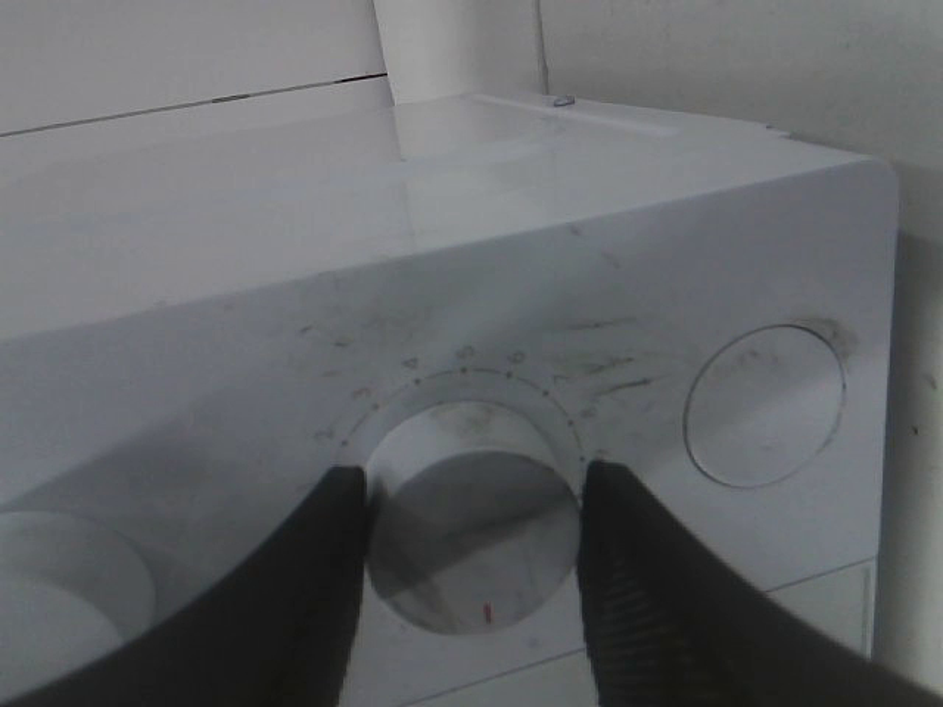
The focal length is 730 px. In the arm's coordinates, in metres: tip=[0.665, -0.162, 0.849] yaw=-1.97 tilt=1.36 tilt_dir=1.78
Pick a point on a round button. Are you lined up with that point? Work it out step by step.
Round button: pixel (763, 404)
Spot straight below the gripper: (472, 515)
Gap right in the picture ≈ -0.014 m, after correcting for the viewing angle (in raw pixels, the point is right of the landing spot)
Gap up in the picture ≈ -0.013 m, after correcting for the viewing angle (in raw pixels, the point is above the landing spot)
Picture right, in the arm's axes = (cos(yaw), sin(yaw)) = (cos(-1.97), sin(-1.97)) = (-0.389, -0.921)
Picture up, in the arm's axes = (-sin(yaw), cos(yaw)) = (0.921, -0.389)
Move = gap right * picture right + gap up * picture up = -0.014 * (-0.389, -0.921) + (-0.013) * (0.921, -0.389) = (-0.007, 0.018) m
Goal = tip + move = (0.665, -0.162) + (-0.007, 0.018) = (0.658, -0.144) m
Distance to move = sqrt((-0.007)^2 + 0.018^2) = 0.019 m
Lined up (within 0.02 m)? 0.019 < 0.02, so yes
